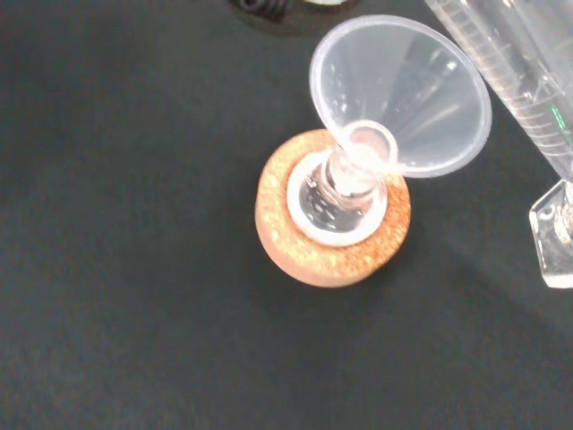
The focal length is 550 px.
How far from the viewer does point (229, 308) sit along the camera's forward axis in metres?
0.286

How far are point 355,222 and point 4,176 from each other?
0.610 ft

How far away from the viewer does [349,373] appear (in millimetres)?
284

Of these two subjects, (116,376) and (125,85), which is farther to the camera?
(125,85)

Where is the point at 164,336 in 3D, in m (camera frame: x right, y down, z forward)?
(-0.063, 0.061, 0.278)

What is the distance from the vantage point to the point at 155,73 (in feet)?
1.044

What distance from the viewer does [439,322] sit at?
297mm

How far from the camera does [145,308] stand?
281 mm

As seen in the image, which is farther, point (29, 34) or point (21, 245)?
point (29, 34)

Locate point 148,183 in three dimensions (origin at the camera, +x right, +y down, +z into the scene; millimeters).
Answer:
(-77, -18, 300)

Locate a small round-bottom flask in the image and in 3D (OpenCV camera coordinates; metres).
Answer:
(345, 193), at (0.026, -0.010, 0.248)

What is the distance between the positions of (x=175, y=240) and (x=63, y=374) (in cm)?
8.4

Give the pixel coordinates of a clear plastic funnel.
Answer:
(403, 95)

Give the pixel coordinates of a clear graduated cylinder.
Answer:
(510, 73)

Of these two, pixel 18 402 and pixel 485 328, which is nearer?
pixel 18 402

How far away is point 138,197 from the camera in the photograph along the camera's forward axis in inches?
11.67

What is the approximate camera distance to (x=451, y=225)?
31.4 cm

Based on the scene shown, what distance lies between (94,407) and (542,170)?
0.280 m

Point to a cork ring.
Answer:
(295,242)

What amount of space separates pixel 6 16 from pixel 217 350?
0.226m

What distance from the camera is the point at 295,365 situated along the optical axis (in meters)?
0.281
